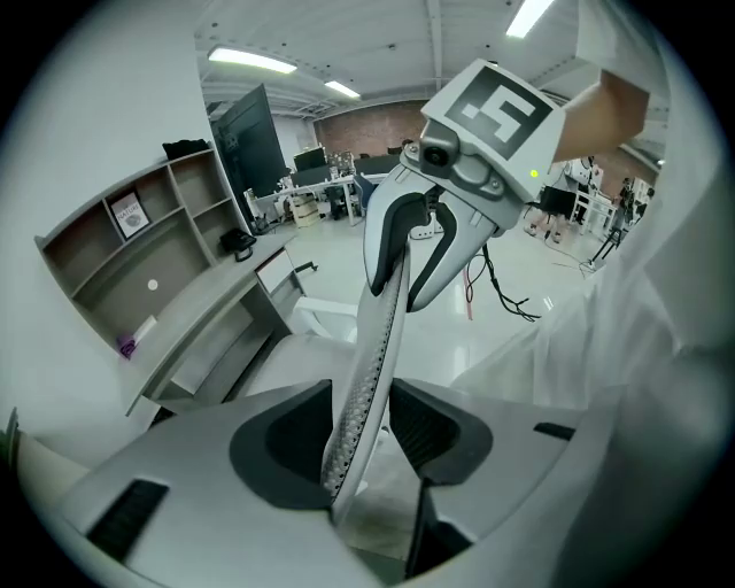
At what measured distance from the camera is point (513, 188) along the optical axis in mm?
95

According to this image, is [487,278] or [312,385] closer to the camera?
[312,385]

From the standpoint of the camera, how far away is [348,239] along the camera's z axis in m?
2.45

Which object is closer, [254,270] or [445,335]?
[254,270]

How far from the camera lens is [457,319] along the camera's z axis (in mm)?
1159

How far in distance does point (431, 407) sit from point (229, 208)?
1.21 metres

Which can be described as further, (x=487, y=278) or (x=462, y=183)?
(x=487, y=278)

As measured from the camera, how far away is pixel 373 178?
7.003 feet

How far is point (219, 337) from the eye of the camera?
2.759ft

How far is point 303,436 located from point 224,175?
1165 millimetres

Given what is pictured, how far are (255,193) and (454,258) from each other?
4.36 m

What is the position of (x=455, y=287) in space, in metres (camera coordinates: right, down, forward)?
(0.774, -0.048, 1.408)

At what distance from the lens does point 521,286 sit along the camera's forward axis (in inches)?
49.91

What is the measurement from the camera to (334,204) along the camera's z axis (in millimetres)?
3207

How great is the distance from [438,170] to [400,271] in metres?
0.09

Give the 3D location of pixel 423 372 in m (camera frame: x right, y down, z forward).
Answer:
(0.329, 0.458, 0.922)

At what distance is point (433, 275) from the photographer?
128 millimetres

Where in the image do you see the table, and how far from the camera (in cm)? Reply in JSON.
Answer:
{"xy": [207, 308], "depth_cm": 48.0}
